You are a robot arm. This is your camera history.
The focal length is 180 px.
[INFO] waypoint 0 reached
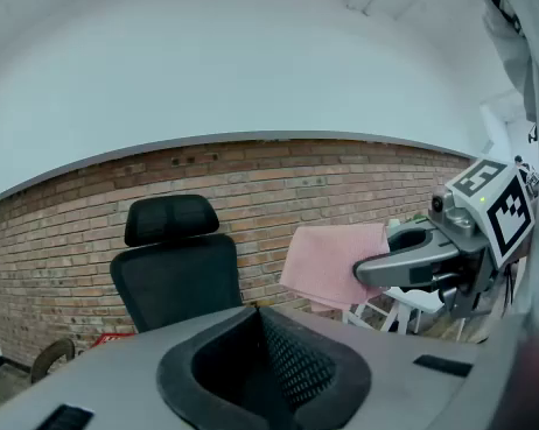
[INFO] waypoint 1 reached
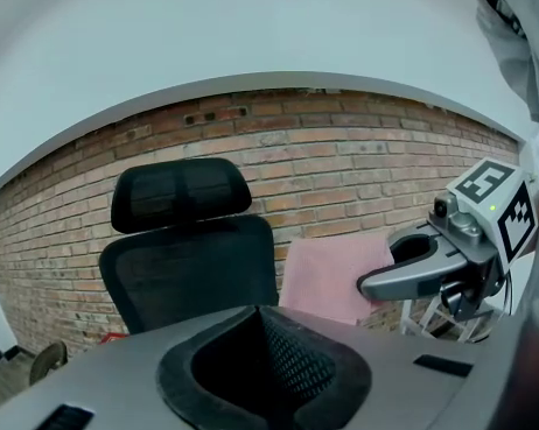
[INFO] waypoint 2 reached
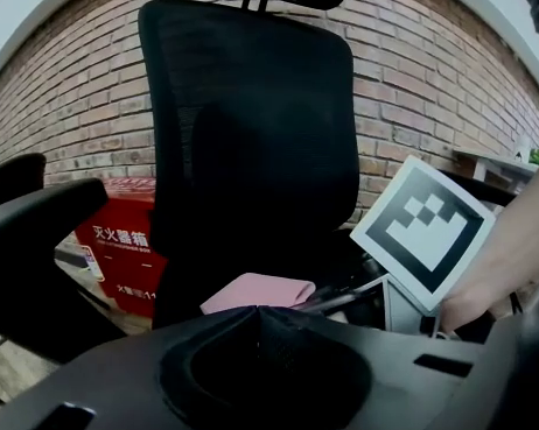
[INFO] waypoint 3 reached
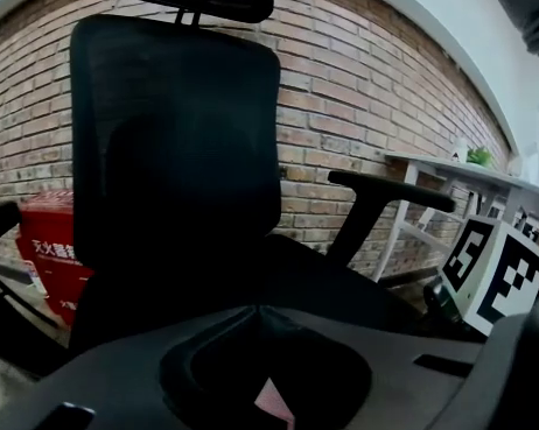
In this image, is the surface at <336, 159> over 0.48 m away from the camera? yes
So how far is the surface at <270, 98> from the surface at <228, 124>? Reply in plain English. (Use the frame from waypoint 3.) The surface at <270, 98> and the surface at <228, 124> sit about 0.158 m from each other.
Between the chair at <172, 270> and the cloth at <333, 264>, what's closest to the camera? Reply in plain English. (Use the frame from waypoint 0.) Of the cloth at <333, 264> and the chair at <172, 270>, the one nearer the lens is the cloth.
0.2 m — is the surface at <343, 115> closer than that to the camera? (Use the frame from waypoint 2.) no
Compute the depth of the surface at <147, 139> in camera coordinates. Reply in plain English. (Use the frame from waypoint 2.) The distance between the lens and the surface at <147, 139> is 0.496 m.
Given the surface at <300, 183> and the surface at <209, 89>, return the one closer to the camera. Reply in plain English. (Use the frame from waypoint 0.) Between the surface at <300, 183> and the surface at <209, 89>, the lens is nearest to the surface at <209, 89>.
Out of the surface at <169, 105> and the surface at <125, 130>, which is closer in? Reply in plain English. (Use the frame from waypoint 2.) Out of the surface at <169, 105> and the surface at <125, 130>, closest to the camera is the surface at <169, 105>.
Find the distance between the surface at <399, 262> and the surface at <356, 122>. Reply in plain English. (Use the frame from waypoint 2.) distance from the surface at <399, 262> to the surface at <356, 122> is roughly 0.536 m
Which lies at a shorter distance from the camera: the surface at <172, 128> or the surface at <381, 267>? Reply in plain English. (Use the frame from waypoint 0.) In the comparison between the surface at <172, 128> and the surface at <381, 267>, the closer to the camera is the surface at <381, 267>.
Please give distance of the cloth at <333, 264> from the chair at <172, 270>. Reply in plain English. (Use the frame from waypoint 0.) The vector from the cloth at <333, 264> to the chair at <172, 270> has a length of 0.674 m.
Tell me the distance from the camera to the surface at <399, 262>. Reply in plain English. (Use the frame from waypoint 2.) The distance between the lens and the surface at <399, 262> is 0.103 m.
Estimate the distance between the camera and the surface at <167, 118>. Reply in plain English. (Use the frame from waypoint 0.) The range from the camera to the surface at <167, 118> is 0.628 m.
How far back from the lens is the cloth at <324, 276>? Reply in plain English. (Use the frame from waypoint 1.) The cloth at <324, 276> has a depth from the camera of 0.176 m.
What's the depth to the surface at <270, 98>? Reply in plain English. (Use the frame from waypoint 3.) Looking through the camera, the surface at <270, 98> is about 0.433 m away.
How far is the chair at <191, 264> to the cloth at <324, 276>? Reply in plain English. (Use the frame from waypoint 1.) The distance of the chair at <191, 264> from the cloth at <324, 276> is about 0.424 m.
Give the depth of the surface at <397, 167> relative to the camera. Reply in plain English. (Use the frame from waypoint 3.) The camera is separated from the surface at <397, 167> by 0.706 m.
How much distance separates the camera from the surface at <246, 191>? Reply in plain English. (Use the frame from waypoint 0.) Seen from the camera, the surface at <246, 191> lies at a depth of 0.867 m.
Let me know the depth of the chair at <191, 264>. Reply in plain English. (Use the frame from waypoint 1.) The chair at <191, 264> is at a depth of 0.477 m.
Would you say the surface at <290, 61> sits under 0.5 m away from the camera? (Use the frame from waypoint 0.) no
